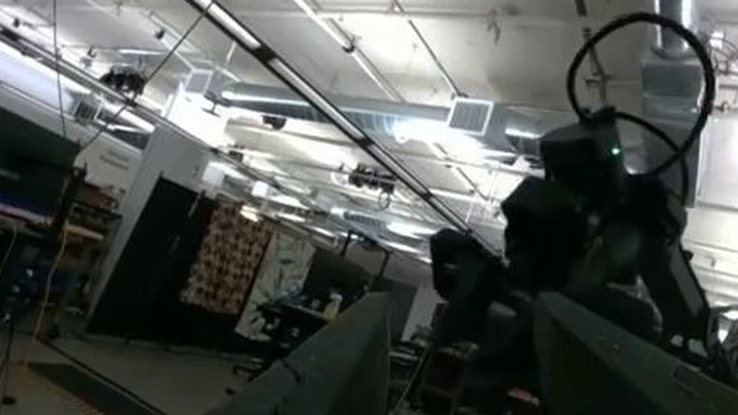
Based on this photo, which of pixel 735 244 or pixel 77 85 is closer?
pixel 735 244

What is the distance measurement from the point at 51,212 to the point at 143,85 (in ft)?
8.050

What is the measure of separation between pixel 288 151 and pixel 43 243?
8.925 ft

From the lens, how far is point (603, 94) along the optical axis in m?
3.313

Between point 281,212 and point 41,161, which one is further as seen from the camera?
point 281,212

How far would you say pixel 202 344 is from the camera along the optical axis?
17.939 feet

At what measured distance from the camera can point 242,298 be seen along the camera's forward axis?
568.9cm

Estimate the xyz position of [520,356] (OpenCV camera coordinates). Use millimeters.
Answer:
(101, 99, 355)

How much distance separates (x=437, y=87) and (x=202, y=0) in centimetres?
165.9

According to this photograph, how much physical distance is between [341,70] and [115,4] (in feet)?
5.656

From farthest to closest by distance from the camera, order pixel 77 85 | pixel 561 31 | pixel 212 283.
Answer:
pixel 212 283, pixel 77 85, pixel 561 31

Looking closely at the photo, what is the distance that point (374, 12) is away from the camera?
3423mm

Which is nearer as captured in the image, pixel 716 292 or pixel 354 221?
pixel 716 292

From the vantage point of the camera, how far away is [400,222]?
545.1 centimetres

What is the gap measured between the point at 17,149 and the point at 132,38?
199.6cm

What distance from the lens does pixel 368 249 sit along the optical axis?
5508 mm

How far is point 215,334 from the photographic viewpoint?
5549 millimetres

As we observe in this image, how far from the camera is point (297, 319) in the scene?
435.6 cm

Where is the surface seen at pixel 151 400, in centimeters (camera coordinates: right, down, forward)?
(-147.8, 132.2, 383.3)

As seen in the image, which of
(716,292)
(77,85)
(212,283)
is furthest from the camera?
(212,283)

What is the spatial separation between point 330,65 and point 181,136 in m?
1.964

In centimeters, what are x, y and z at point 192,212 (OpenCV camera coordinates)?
(-168.5, 5.3, 542.4)

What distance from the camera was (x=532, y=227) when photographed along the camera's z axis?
1.276 feet
